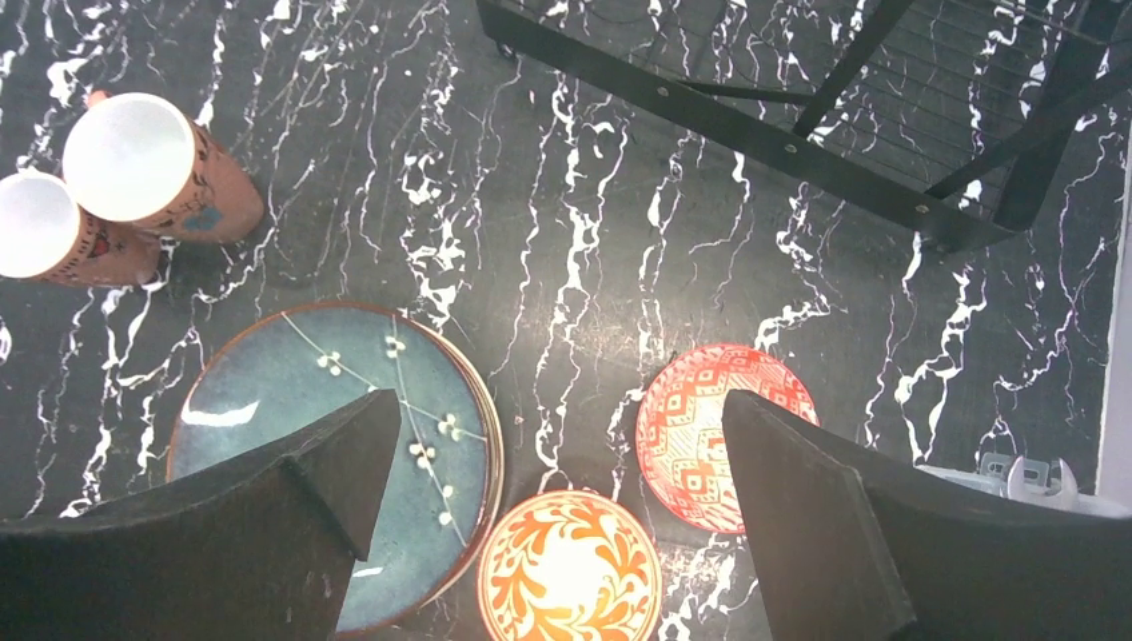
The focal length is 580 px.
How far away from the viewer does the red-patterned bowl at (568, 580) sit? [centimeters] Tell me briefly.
39.8 cm.

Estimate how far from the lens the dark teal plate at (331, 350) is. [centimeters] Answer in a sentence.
Its depth is about 39.4 cm.

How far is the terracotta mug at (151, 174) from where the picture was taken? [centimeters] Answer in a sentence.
I'd say 35.3 cm.

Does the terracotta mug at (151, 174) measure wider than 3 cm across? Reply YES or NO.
YES.

